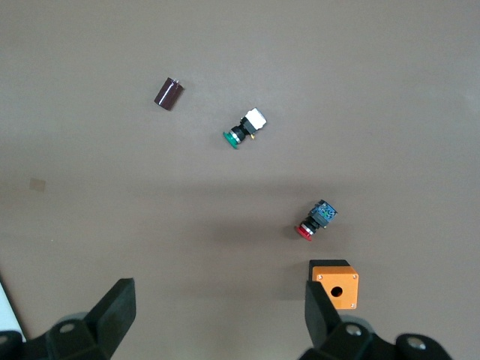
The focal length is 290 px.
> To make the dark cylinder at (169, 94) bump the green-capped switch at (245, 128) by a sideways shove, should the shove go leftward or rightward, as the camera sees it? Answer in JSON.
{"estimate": "rightward"}
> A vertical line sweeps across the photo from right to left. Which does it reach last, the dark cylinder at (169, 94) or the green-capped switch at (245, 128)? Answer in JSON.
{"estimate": "the dark cylinder"}
